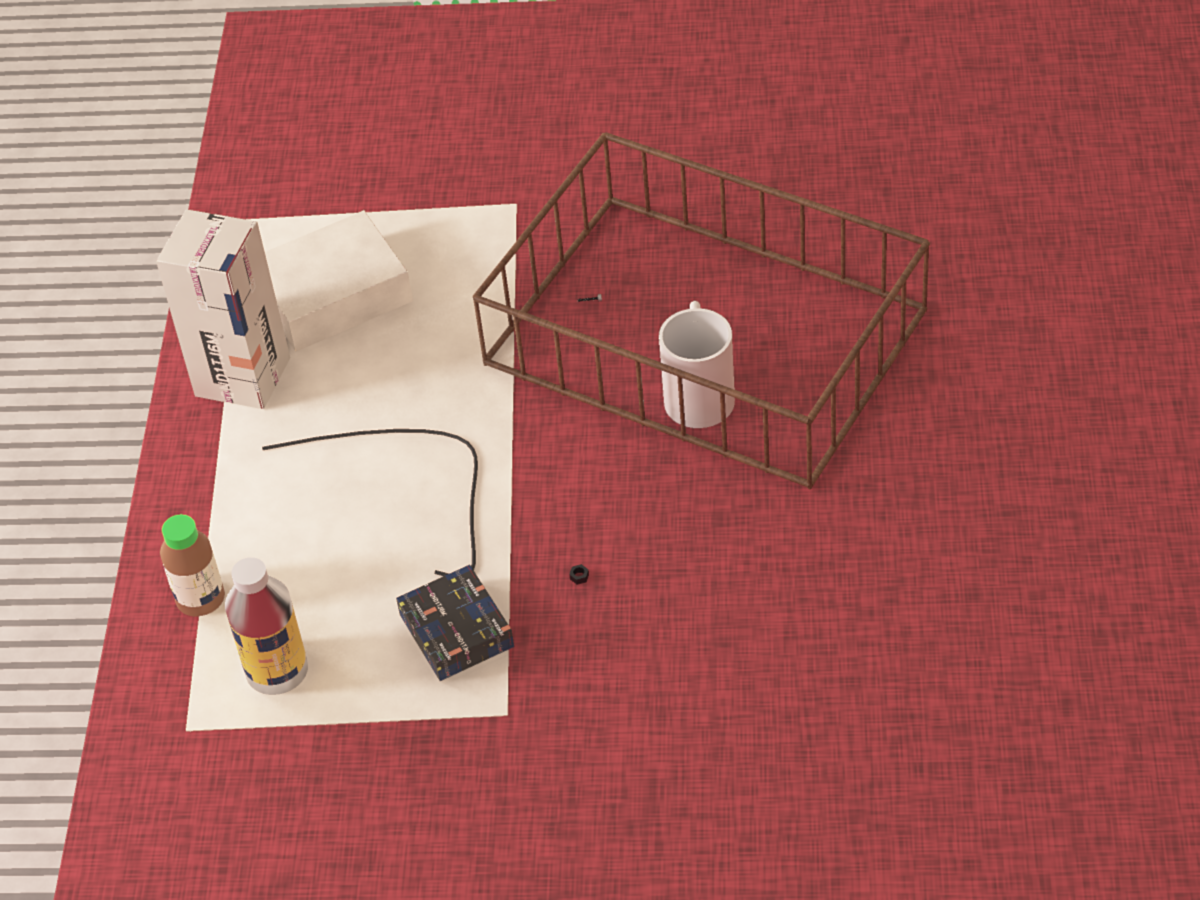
Prompt: how far is it the bottle @ (x=265, y=629) to the surface at (x=1086, y=524)
a. 0.2 m
b. 0.1 m
c. 0.8 m
d. 0.4 m
Response: c

Prompt: Distance from camera: which is greater, the surface at (x=853, y=679) or the surface at (x=181, y=200)?
a. the surface at (x=853, y=679)
b. the surface at (x=181, y=200)
Response: b

Prompt: How far is the nut @ (x=579, y=578) from where the picture was taken?
a. 0.7 m
b. 1.3 m
c. 2.3 m
Response: c

Prompt: So how far is the nut @ (x=579, y=578) from the surface at (x=181, y=200)?
a. 1.0 m
b. 0.6 m
c. 1.8 m
Response: c

Prompt: Which one is closer to the lens, the bottle @ (x=265, y=629) or the surface at (x=1158, y=212), in this image?
a. the bottle @ (x=265, y=629)
b. the surface at (x=1158, y=212)
Response: a

Prompt: How far off is the surface at (x=965, y=321) from the surface at (x=853, y=679)?
a. 0.5 m
b. 0.8 m
c. 0.2 m
d. 0.3 m
Response: a

Prompt: distance from camera to the surface at (x=471, y=620)?
a. 3.4 m
b. 5.1 m
c. 7.7 m
d. 2.3 m
Response: d

